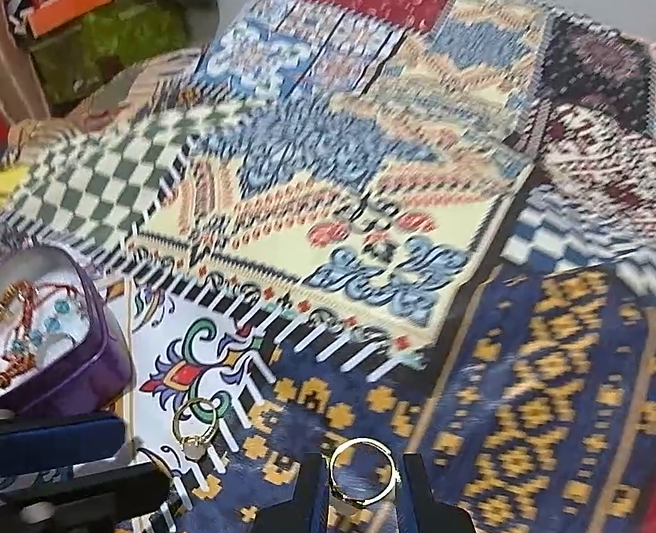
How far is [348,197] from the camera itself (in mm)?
212

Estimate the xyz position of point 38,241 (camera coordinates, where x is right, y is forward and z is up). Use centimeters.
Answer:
(-18.8, 26.3, 2.5)

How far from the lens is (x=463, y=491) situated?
5.32 inches

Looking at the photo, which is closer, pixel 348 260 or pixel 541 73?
pixel 348 260

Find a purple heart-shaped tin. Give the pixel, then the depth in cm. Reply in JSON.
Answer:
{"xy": [102, 362], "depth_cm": 16.7}

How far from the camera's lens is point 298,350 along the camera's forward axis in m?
0.171

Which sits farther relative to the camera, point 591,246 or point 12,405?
point 591,246

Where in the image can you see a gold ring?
(363, 472)

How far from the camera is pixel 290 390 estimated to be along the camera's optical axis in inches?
6.58

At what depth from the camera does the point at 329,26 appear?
1.793ft

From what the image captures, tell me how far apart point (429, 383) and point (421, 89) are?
1.299 feet

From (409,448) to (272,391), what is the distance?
2.20 inches

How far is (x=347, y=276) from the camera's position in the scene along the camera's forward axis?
181 millimetres

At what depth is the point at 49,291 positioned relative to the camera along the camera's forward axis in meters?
0.196

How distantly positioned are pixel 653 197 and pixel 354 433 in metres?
0.372

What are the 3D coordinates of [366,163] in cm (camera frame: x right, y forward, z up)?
(1.8, 23.1, 5.2)

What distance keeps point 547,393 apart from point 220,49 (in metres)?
0.523

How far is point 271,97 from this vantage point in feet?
1.606

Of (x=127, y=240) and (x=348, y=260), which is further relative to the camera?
(x=127, y=240)
